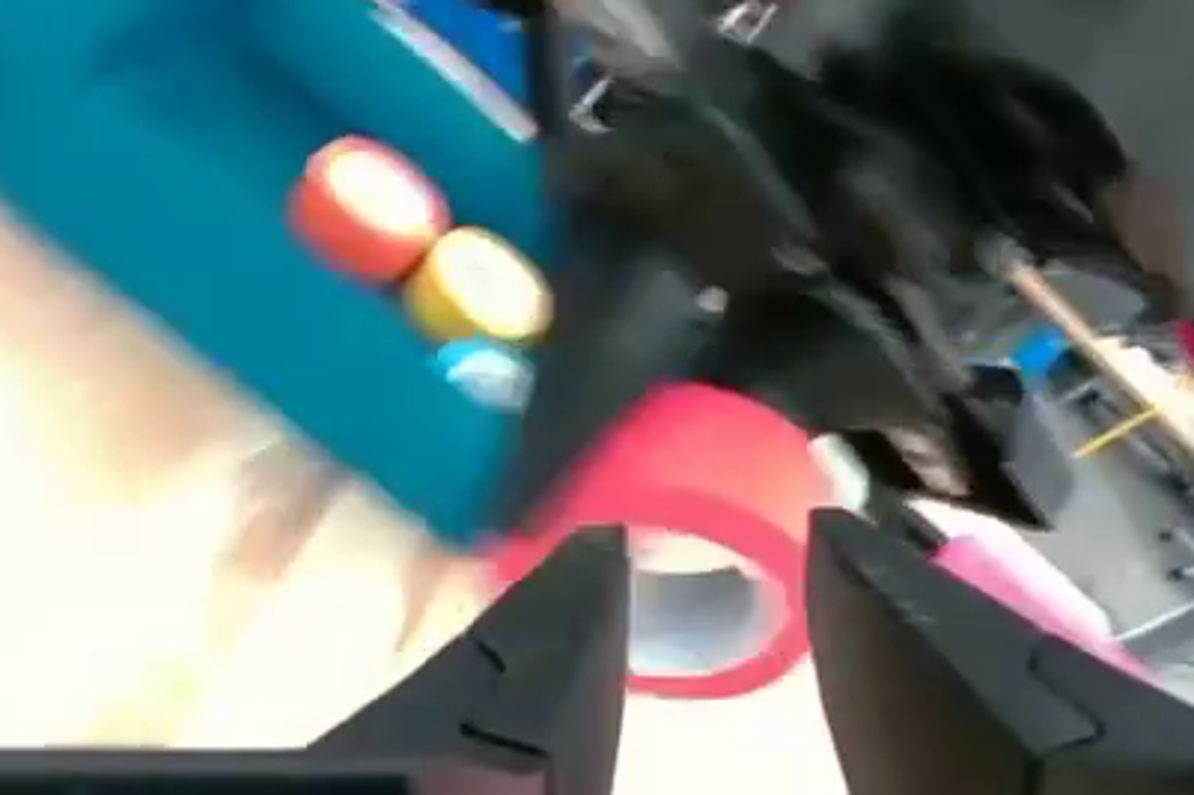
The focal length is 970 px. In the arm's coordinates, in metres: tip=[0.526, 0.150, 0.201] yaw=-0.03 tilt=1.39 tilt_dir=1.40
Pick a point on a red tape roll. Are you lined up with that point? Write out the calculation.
Red tape roll: at (707, 471)
Spot straight below the gripper: below the image
Error right in the image ≈ 0.015 m
Error up in the image ≈ 0.040 m
Image right, in the arm's axes = (cos(yaw), sin(yaw)) = (cos(-0.03), sin(-0.03)) = (1.000, -0.030)
Image up, in the arm's axes = (-sin(yaw), cos(yaw)) = (0.030, 1.000)
Move = error right * image right + error up * image up = 0.015 * (1.000, -0.030) + 0.040 * (0.030, 1.000) = (0.016, 0.040) m
New position = tip + move = (0.526, 0.150) + (0.016, 0.040) = (0.542, 0.190) m
Distance to move = sqrt(0.016^2 + 0.040^2) = 0.043 m
Lined up (within 0.02 m)? 0.043 >= 0.02, so no
